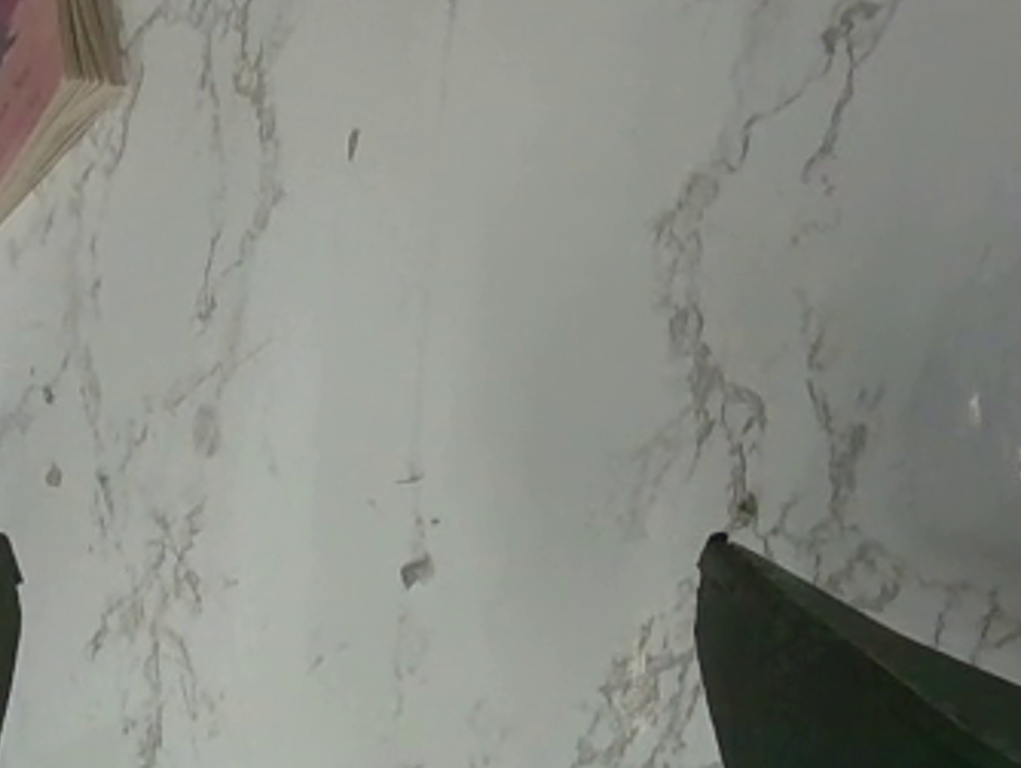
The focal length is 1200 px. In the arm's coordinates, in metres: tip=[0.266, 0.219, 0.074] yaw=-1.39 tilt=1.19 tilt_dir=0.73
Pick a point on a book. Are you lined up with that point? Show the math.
Book: pixel (25, 59)
Where the gripper would land, going straight down: (672, 549)
Error right in the image ~ -0.215 m
Error up in the image ~ 0.133 m
Image right, in the arm's axes = (cos(yaw), sin(yaw)) = (cos(-1.39), sin(-1.39)) = (0.180, -0.984)
Image up, in the arm's axes = (-sin(yaw), cos(yaw)) = (0.984, 0.180)
Move = error right * image right + error up * image up = -0.215 * (0.180, -0.984) + 0.133 * (0.984, 0.180) = (0.092, 0.235) m
New position = tip + move = (0.266, 0.219) + (0.092, 0.235) = (0.358, 0.454) m
Distance to move = sqrt(0.092**2 + 0.235**2) = 0.252 m
Lined up (within 0.02 m)? 0.252 >= 0.02, so no
